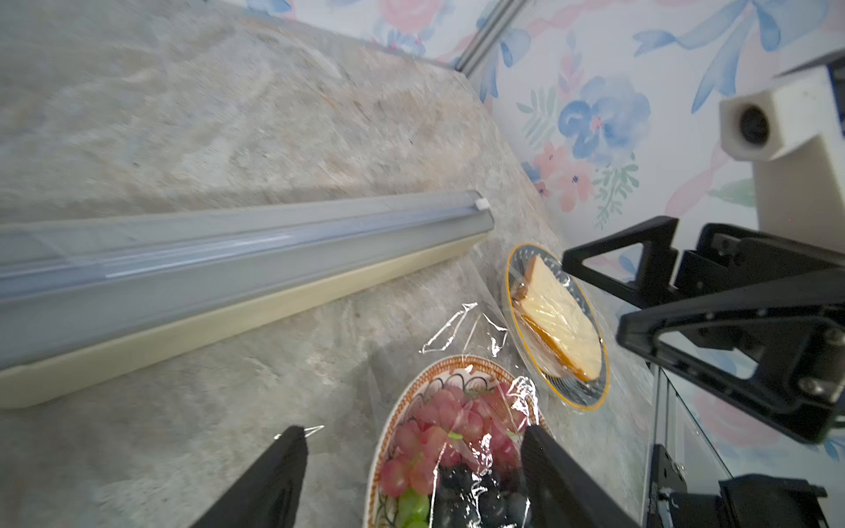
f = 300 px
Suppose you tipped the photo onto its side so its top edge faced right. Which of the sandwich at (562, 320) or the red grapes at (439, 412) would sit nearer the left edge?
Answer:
The red grapes
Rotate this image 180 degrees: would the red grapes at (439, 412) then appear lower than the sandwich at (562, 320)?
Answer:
No
